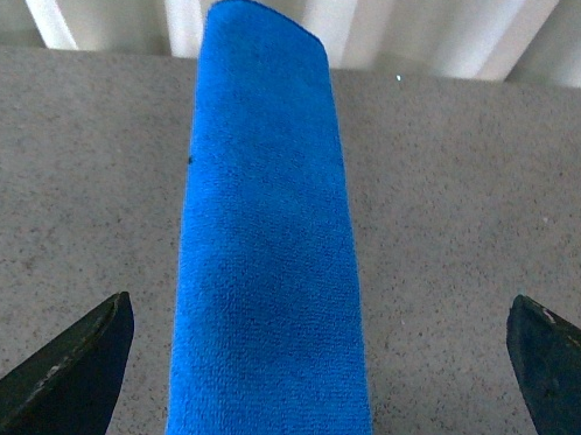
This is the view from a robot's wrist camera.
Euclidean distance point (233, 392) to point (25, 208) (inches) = 12
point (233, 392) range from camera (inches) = 8
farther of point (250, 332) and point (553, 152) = point (553, 152)
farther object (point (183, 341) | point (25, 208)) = point (25, 208)
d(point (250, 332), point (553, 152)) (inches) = 17
